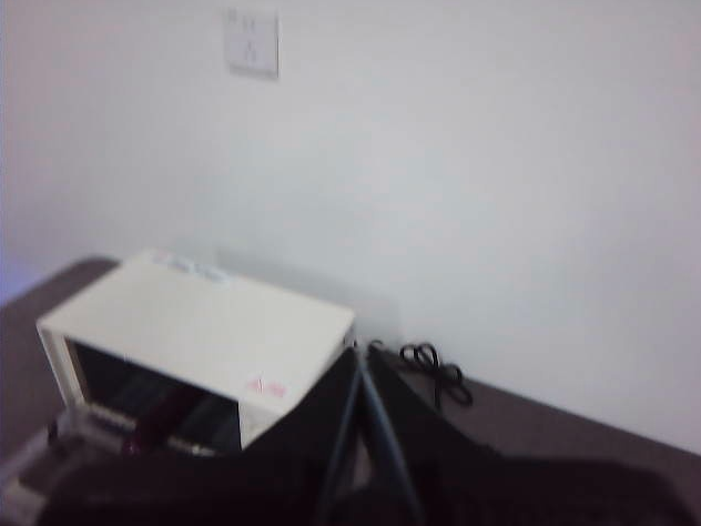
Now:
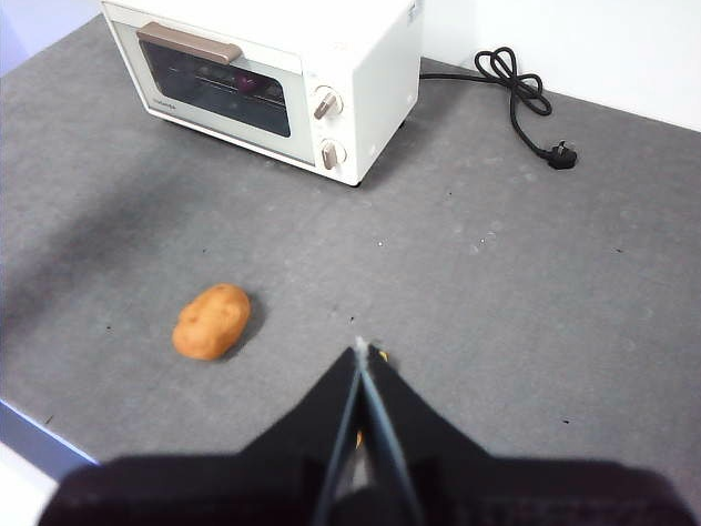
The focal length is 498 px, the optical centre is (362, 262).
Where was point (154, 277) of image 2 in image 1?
out of view
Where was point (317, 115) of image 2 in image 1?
hidden
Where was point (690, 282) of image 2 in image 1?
out of view
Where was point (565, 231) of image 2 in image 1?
out of view
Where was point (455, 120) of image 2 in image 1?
hidden
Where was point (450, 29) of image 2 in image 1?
[377, 321]
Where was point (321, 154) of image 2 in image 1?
hidden
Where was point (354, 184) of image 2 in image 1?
hidden
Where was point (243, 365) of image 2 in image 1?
out of view
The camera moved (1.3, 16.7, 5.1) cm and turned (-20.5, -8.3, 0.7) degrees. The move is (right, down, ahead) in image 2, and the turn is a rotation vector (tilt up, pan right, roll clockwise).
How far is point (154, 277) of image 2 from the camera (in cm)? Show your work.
Same point in image 1: out of view, so can't triangulate
Estimated depth ≈ 61.3 cm
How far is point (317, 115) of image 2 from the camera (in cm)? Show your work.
Same point in image 1: hidden, so can't triangulate
Estimated depth ≈ 57.0 cm
